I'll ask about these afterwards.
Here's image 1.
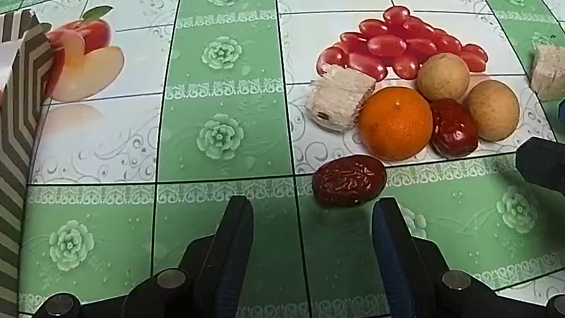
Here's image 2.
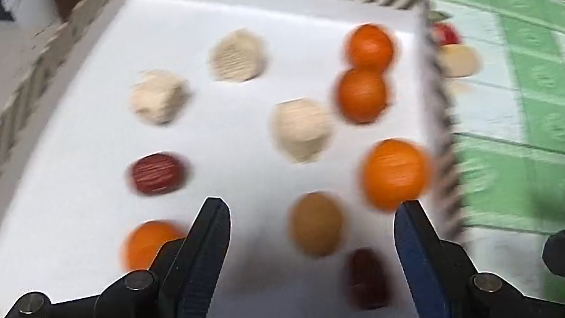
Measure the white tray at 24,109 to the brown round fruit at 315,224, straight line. 16.0 centimeters.
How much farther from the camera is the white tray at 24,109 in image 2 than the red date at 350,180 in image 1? 2.1 centimeters.
